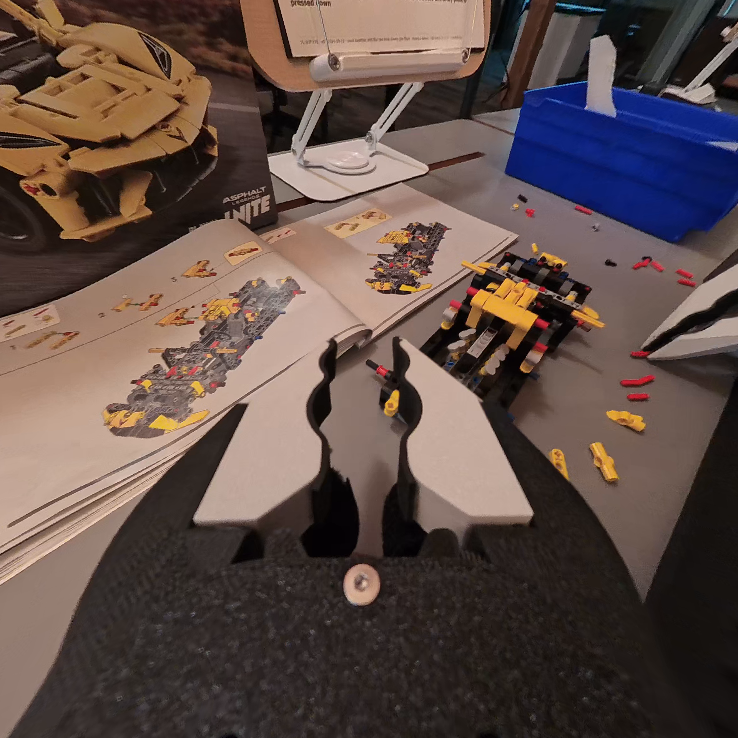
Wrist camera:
| the blue bin @ 623,167 distance from viewpoint (inches) | 15.7 |
| lens-to-point 538,277 distance (inches) | 11.7 |
| dist the blue bin @ 623,167 to the open instruction booklet @ 200,339 (inches) | 21.2 |
| the model @ 515,319 distance from point 309,34 (inches) | 12.9 |
